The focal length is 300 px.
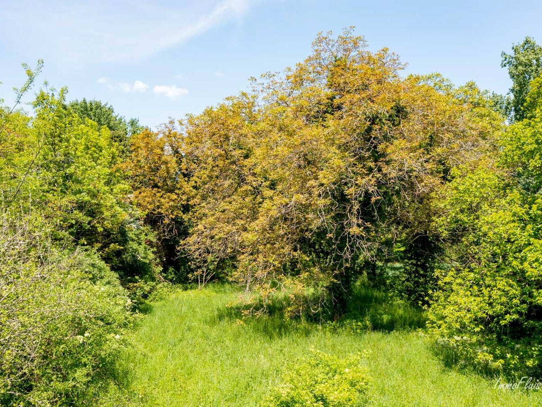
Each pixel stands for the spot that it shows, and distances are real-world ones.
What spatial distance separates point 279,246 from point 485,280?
222 inches

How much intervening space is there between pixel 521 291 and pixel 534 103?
718 centimetres

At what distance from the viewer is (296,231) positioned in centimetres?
990

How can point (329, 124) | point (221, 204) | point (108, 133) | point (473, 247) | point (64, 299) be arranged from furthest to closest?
point (108, 133) > point (221, 204) > point (329, 124) > point (473, 247) > point (64, 299)

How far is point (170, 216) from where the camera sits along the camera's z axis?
1698 centimetres

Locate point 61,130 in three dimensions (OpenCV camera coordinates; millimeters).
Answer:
(-8047, -2827, 11771)

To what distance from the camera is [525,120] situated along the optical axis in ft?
24.8

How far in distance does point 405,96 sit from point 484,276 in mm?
5458

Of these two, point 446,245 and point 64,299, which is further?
point 446,245

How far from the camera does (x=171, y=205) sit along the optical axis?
56.3 feet

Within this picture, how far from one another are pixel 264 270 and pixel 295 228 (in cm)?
167

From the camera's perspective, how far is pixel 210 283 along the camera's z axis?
1726 cm

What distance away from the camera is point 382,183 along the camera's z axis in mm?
9292

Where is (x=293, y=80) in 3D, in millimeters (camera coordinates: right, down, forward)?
(855, -4631, 11169)

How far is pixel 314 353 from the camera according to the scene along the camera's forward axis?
6.03m

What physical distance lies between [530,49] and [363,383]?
2295cm

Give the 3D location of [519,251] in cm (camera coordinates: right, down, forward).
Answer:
(566, 109, 656)

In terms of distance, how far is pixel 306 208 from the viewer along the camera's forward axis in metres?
9.45

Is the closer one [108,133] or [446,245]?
[446,245]

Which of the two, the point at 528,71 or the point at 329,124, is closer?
the point at 329,124

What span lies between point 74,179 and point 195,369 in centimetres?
882

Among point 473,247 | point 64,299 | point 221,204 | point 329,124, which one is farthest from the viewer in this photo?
point 221,204

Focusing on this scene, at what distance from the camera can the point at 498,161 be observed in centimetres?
788
